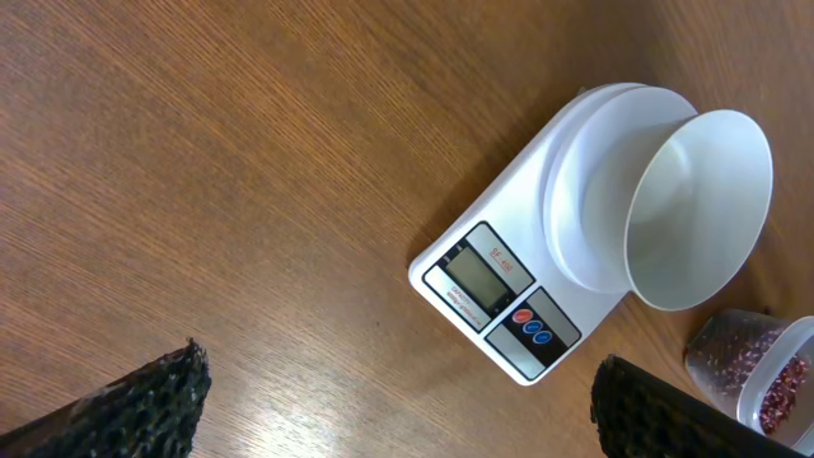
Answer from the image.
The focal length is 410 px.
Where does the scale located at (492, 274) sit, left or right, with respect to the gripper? right
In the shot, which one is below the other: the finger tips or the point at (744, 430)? the point at (744, 430)
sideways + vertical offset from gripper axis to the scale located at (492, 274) right 5.8 cm, down 7.7 cm
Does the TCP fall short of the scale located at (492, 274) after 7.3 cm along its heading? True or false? true
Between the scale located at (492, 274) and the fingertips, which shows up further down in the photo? the fingertips
